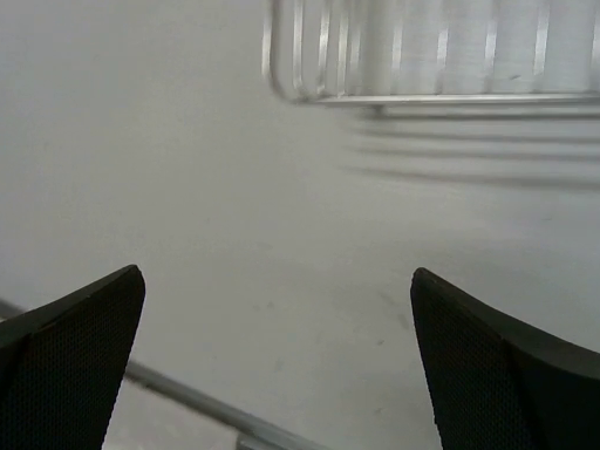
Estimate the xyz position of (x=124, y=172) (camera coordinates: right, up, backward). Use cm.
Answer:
(-17.8, 5.3, -46.5)

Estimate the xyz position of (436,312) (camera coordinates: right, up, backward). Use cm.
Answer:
(3.6, -2.3, -12.2)

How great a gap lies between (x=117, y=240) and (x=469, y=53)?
0.37 m

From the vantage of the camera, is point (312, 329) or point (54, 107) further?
point (54, 107)

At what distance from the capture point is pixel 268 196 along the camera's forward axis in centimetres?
39.4

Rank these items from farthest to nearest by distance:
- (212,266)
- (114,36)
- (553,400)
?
(114,36), (212,266), (553,400)

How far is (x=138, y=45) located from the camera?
1.471ft

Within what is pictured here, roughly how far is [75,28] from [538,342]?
1.775ft

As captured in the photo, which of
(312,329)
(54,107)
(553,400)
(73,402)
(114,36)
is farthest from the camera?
(54,107)

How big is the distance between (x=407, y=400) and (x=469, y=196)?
162 mm

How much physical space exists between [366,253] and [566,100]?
17.1 centimetres

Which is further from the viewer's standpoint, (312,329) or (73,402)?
(312,329)

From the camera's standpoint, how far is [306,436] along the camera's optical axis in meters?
0.39

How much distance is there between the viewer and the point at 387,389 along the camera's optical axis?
0.36 m

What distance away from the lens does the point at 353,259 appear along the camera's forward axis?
36.5cm

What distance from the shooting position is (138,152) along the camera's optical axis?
1.493 ft

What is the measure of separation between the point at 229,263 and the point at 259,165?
0.09 metres

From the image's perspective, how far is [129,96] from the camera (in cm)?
45.7

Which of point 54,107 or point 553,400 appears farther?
point 54,107

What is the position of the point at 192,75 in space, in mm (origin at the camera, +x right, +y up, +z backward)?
(-99, 138, -423)

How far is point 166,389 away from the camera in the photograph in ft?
1.50

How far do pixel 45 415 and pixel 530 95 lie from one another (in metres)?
0.32

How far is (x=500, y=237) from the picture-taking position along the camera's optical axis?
31.7 cm
